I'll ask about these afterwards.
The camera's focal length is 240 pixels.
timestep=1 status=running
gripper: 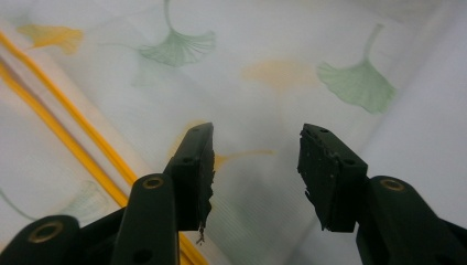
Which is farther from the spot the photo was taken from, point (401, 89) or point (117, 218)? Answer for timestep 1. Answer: point (401, 89)
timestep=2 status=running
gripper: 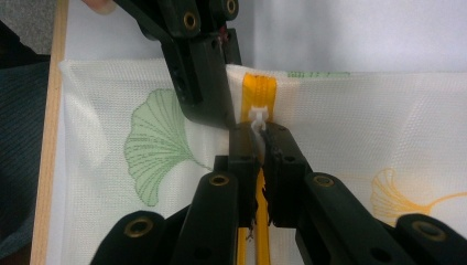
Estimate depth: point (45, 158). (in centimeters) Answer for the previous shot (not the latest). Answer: 15.0
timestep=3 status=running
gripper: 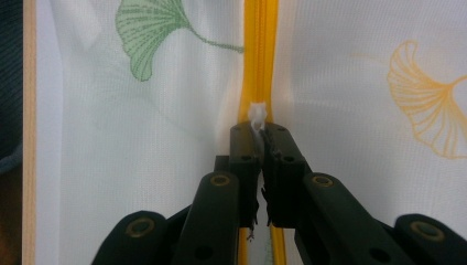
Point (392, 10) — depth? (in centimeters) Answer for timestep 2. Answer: 14.7
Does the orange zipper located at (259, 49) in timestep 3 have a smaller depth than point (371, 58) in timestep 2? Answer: yes
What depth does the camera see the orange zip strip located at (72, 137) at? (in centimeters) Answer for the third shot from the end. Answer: 15.6
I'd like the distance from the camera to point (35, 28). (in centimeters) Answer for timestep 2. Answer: 82.8
